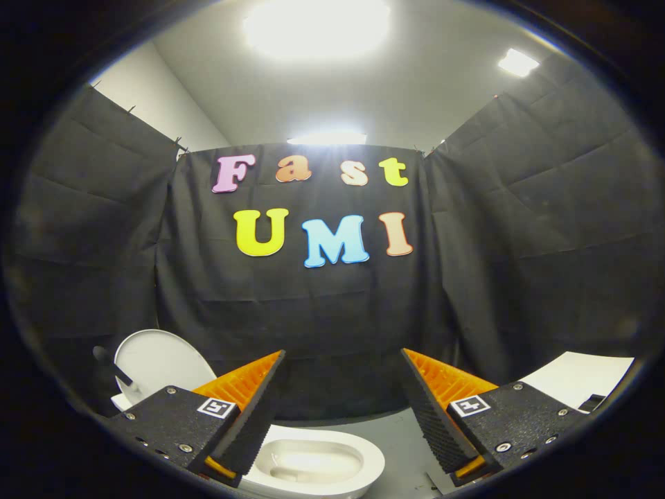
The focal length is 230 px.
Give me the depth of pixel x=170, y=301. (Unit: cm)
98.8 centimetres
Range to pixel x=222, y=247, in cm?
121.6 centimetres
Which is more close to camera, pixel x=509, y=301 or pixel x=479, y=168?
pixel x=509, y=301
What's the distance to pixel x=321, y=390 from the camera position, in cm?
101.1 centimetres
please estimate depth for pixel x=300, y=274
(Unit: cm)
123.8 centimetres
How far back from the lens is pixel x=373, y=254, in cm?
131.4 centimetres
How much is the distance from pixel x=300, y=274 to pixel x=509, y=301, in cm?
107.3 centimetres
